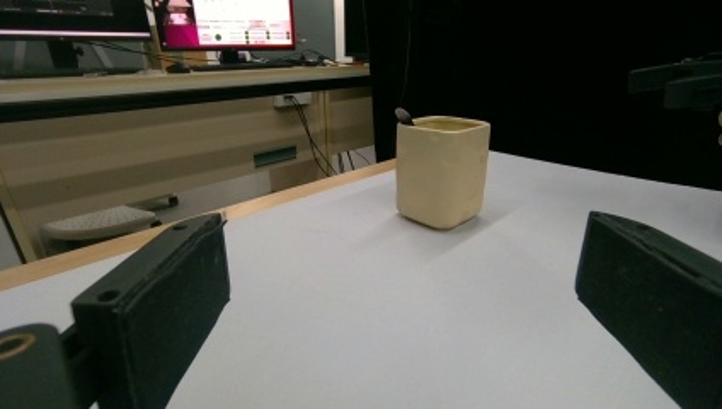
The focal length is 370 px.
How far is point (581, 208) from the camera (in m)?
0.449
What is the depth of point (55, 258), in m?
0.404
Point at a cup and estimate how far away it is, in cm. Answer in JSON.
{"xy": [441, 144], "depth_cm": 36.2}
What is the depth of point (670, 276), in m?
0.069
